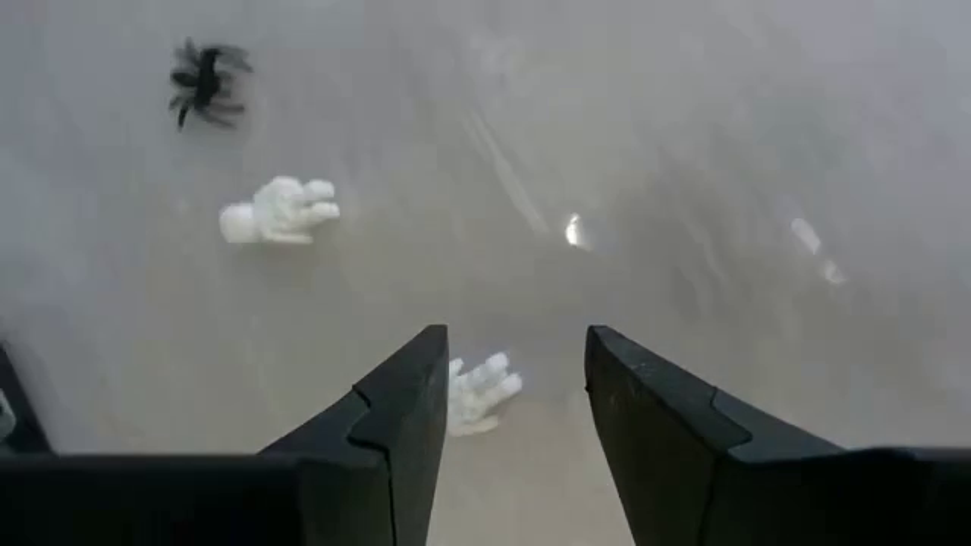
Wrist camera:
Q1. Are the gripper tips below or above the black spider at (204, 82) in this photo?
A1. below

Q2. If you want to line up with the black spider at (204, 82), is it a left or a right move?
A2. left

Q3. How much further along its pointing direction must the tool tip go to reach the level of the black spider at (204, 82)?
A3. around 67 mm

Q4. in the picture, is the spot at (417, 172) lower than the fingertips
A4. no

